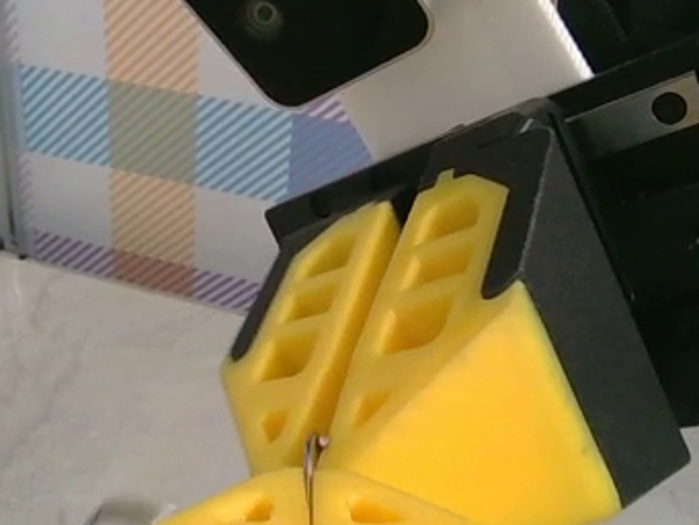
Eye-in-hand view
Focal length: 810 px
<question>Need depth of pixel 167,189 from the camera. Measure in centimeters.</question>
<answer>74.3 cm.</answer>
<question>Need depth of pixel 388,173 from the camera. Measure in centimeters.</question>
<answer>16.5 cm.</answer>
<question>please estimate depth for pixel 126,199
Measure in centimeters.</question>
<answer>76.0 cm.</answer>
